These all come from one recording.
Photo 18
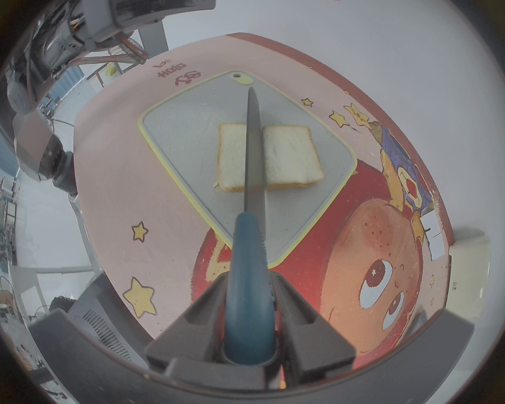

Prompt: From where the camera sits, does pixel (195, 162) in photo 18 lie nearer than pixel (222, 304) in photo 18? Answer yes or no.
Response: no

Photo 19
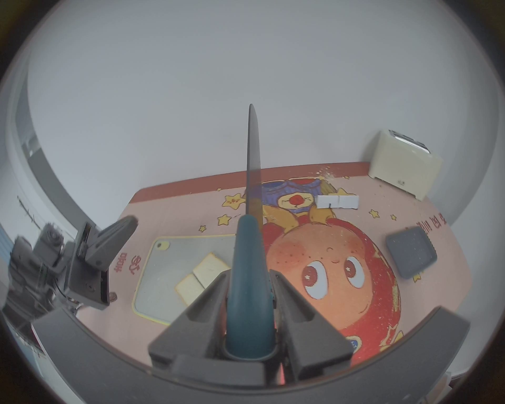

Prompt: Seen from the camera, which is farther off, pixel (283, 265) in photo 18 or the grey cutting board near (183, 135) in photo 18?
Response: the grey cutting board near (183, 135) in photo 18

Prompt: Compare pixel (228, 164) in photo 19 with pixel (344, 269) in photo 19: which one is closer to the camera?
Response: pixel (344, 269) in photo 19

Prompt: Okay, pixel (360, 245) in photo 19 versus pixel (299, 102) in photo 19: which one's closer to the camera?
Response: pixel (360, 245) in photo 19

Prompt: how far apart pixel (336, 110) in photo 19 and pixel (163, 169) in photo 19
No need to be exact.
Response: 0.65 meters

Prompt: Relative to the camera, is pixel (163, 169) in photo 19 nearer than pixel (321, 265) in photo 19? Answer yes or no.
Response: no

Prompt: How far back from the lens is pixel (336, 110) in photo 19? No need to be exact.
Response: 0.34 meters

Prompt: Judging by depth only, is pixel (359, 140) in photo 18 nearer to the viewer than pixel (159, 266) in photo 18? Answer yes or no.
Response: no

